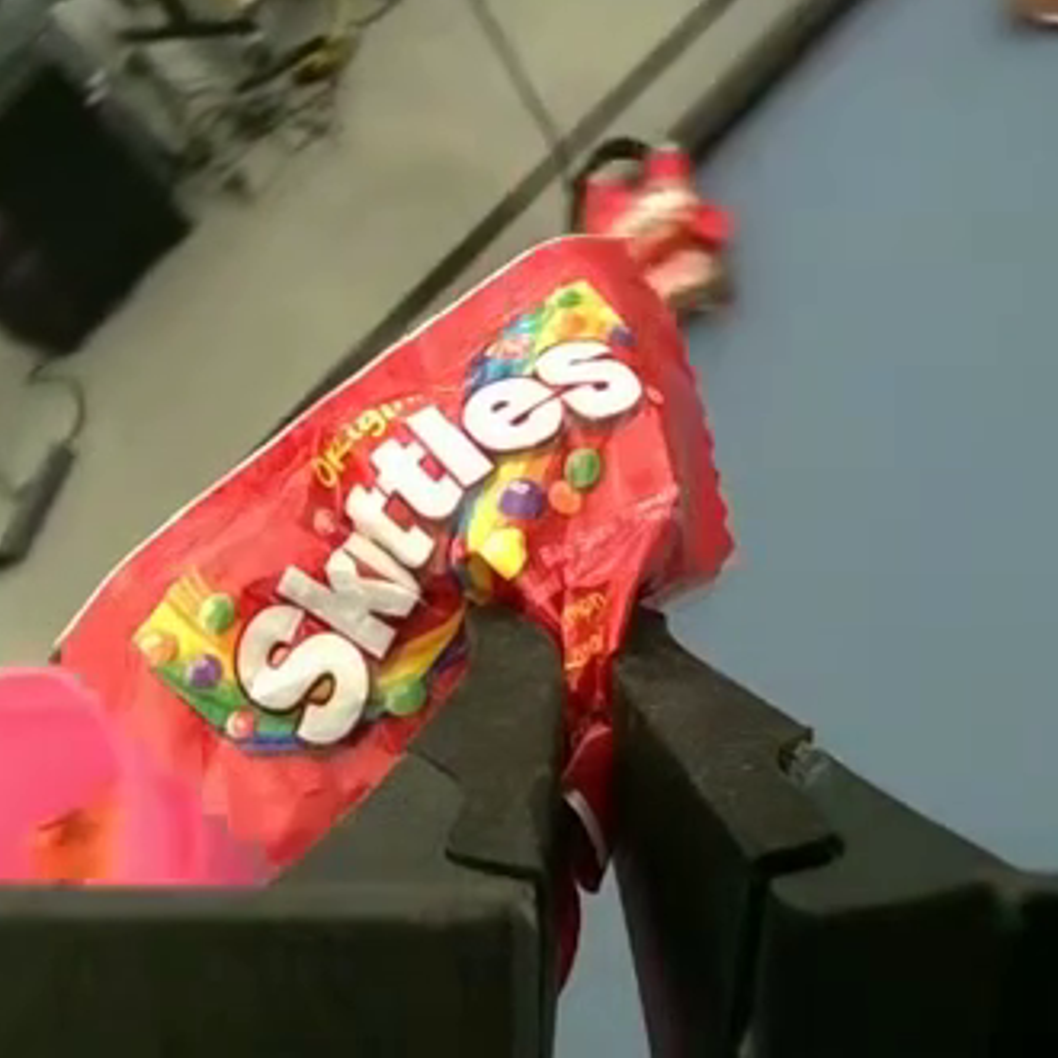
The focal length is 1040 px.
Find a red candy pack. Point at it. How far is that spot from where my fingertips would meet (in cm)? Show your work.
Where the fingertips would meet: pixel (563, 672), depth ≈ 11.0 cm
Red candy pack: pixel (492, 476), depth ≈ 10.7 cm
Forward = object depth - fingertip depth = 10.7 - 11.0 = -0.3 cm
Right of the fingertips ≈ -0.7 cm
Down from the fingertips ≈ -2.1 cm
Distance = √(forward² + right² + down²) = √((-0.3)² + (-0.7)² + (-2.1)²) = 2.2 cm
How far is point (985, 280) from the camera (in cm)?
43.9
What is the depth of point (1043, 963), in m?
0.03
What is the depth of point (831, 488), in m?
0.41
